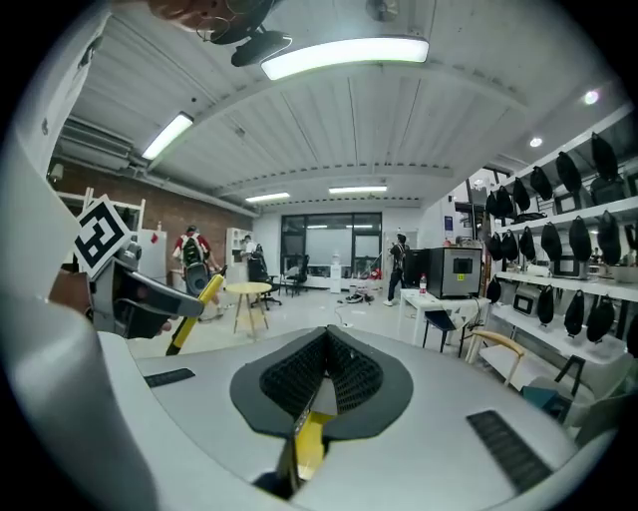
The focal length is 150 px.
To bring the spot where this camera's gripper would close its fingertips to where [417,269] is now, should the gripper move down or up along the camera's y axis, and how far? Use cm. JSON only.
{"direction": "down", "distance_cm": 14.3}

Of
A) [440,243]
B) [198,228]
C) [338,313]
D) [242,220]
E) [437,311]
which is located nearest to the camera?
[437,311]

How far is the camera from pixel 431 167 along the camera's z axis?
91.88 inches

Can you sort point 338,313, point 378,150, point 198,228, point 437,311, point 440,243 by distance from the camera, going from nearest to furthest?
point 437,311
point 378,150
point 338,313
point 198,228
point 440,243

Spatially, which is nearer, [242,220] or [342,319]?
[342,319]

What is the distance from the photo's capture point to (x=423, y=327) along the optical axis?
2.003 m

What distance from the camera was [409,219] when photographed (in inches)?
166.70

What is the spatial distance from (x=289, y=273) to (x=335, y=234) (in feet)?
6.496

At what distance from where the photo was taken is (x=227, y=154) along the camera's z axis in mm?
2178

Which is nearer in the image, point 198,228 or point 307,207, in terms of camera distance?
point 198,228

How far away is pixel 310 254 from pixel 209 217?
10.990ft

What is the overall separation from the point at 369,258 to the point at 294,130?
398.3 centimetres

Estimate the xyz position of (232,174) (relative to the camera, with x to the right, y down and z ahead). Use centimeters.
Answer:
(-209.9, -181.7, 289.4)

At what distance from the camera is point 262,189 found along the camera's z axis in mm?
3723

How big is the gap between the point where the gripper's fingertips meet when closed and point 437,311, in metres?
2.189

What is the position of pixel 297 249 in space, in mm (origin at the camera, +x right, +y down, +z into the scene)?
(-938, -161, 5154)

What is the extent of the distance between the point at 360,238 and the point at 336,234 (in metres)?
0.797

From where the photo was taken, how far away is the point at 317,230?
5.090 metres

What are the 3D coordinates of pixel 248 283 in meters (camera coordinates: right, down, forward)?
(-1.073, 0.429, 1.974)

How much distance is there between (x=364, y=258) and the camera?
475.5 cm

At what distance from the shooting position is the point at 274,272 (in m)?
5.204

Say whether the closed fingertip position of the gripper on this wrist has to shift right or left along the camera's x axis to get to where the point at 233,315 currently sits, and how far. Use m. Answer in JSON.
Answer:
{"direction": "left", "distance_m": 1.681}

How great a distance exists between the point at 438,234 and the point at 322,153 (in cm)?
402.5

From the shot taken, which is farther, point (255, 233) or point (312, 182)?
point (255, 233)

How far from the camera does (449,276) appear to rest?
1.115 metres

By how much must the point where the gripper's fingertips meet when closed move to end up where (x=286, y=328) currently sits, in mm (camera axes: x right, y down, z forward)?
(-585, 1119, 2058)

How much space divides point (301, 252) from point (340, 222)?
65.58 inches
